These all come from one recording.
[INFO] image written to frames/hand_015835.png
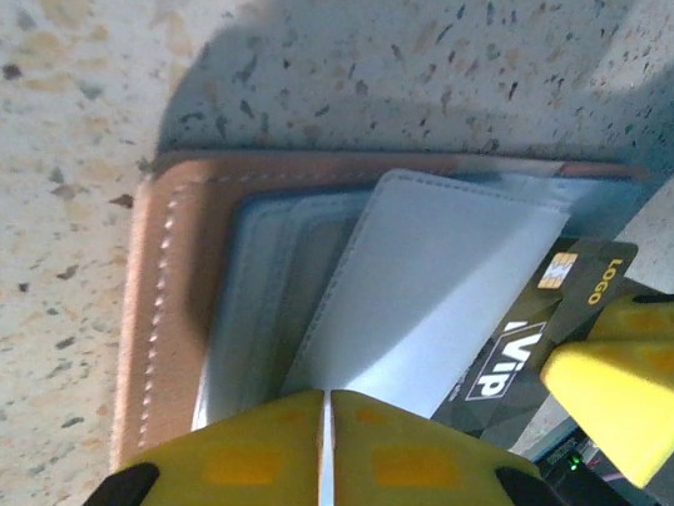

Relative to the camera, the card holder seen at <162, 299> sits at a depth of 6.5 centimetres.
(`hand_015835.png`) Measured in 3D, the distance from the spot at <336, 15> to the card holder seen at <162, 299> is 4.4 centimetres.
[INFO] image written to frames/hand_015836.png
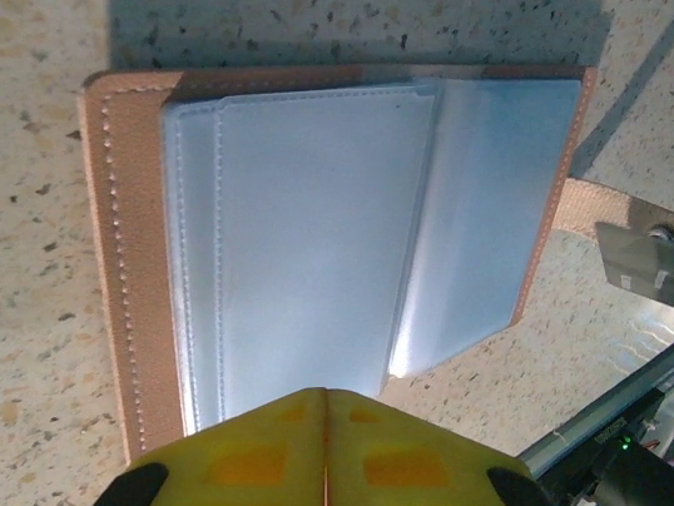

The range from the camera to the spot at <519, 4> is 13.4 centimetres.
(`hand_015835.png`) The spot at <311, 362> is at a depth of 8.5 centimetres.
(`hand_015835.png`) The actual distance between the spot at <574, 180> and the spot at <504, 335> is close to 4.4 centimetres.
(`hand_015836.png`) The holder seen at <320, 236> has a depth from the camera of 11.3 centimetres.
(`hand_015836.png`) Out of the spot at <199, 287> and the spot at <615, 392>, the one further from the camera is the spot at <615, 392>.
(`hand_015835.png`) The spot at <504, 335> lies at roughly 13.3 centimetres from the camera.
